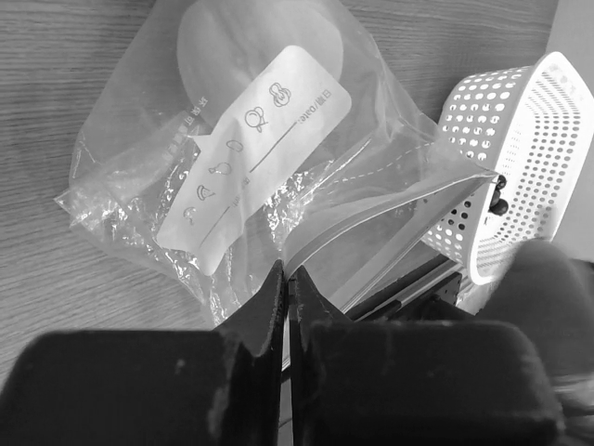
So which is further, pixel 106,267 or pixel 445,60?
pixel 445,60
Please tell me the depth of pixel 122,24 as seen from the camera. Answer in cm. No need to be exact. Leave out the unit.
17
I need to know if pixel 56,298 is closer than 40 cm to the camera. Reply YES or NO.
YES
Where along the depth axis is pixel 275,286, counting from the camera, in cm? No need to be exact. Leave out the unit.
12
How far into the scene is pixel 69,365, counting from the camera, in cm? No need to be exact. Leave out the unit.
3
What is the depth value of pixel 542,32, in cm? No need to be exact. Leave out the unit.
51
